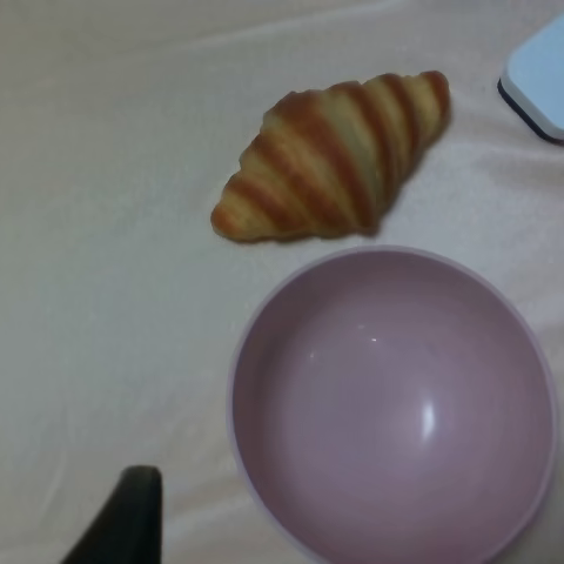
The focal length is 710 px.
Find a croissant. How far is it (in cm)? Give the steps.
Location: (335, 156)
Opposite edges: (321, 91), (341, 236)
Span in pixels = sqrt((341 - 321)^2 + (236 - 91)^2) = 146 px
Actual span ≈ 7.9 cm
Depth = focal length * actual span / span in pixels = 710 * 7.9 / 146 = 38.4 cm
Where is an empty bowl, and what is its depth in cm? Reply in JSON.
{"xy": [394, 405], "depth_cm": 36.6}
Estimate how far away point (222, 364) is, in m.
0.385
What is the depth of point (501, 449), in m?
0.332
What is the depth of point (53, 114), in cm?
42.3
